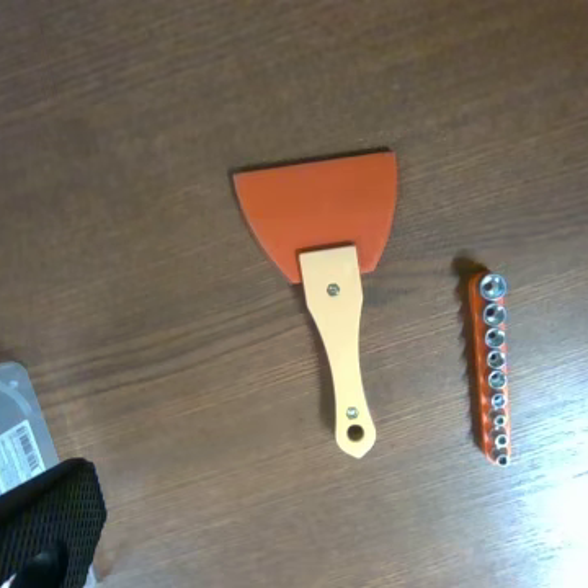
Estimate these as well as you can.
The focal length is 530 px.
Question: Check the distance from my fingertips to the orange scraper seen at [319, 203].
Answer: Looks like 9.5 in.

